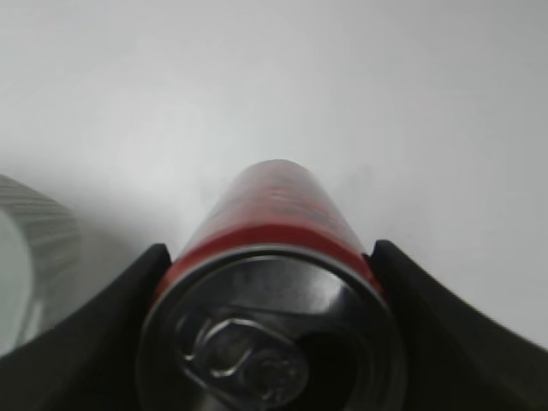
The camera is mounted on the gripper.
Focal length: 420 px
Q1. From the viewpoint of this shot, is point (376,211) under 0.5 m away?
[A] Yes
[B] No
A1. A

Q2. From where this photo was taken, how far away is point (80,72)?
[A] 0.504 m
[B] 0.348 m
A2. B

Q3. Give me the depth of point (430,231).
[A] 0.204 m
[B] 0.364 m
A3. B

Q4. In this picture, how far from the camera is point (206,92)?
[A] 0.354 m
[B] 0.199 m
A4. A

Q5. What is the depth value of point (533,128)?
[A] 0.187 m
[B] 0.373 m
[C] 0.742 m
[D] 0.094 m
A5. B

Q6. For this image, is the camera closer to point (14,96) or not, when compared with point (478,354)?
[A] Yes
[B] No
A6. B

